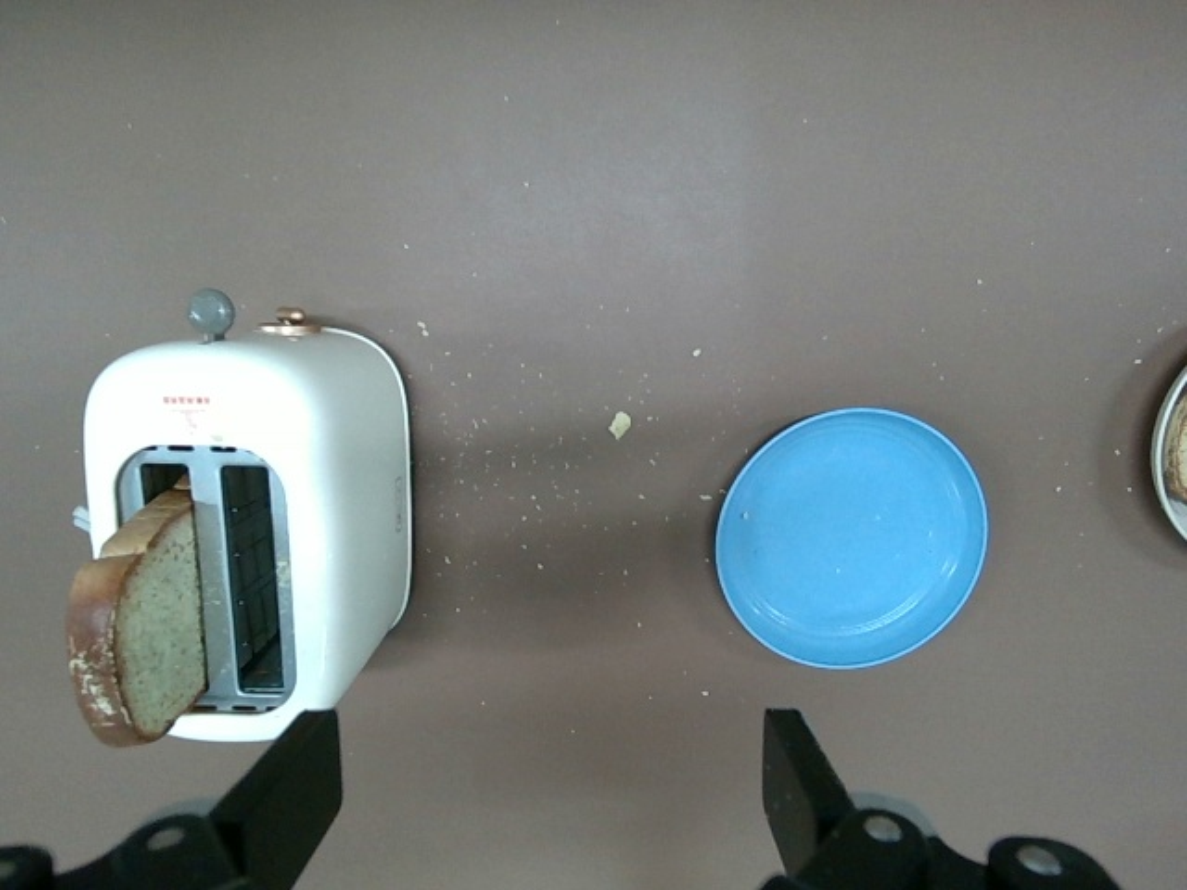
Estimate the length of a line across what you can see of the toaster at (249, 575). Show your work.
Actual span ≈ 22.2 cm
Endpoints: (243, 335), (254, 741)
Span in pixels = sqrt((254 - 243)^2 + (741 - 335)^2) = 406 px
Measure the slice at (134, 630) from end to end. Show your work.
Actual span ≈ 10.2 cm
Endpoints: (128, 523), (142, 742)
Span in pixels = sqrt((142 - 128)^2 + (742 - 523)^2) = 219 px
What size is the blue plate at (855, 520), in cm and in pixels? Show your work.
Actual span ≈ 19.8 cm
Endpoints: (754, 635), (948, 441)
Span in pixels = sqrt((948 - 754)^2 + (635 - 441)^2) = 274 px
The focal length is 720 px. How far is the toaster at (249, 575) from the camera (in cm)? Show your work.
Depth = focal length * actual span / span in pixels = 720 * 22.2 / 406 = 39.4 cm
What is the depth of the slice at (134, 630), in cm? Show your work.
Depth = focal length * actual span / span in pixels = 720 * 10.2 / 219 = 33.5 cm
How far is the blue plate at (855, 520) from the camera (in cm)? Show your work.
Depth = focal length * actual span / span in pixels = 720 * 19.8 / 274 = 52.0 cm
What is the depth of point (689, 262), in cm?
50.2
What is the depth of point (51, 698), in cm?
56.8
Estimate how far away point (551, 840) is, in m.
0.596
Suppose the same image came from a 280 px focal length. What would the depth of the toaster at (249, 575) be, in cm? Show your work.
Depth = focal length * actual span / span in pixels = 280 * 22.2 / 406 = 15.3 cm
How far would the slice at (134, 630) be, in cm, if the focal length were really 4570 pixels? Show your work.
Depth = focal length * actual span / span in pixels = 4570 * 10.2 / 219 = 212.8 cm
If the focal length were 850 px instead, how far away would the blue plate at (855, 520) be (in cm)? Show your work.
Depth = focal length * actual span / span in pixels = 850 * 19.8 / 274 = 61.4 cm
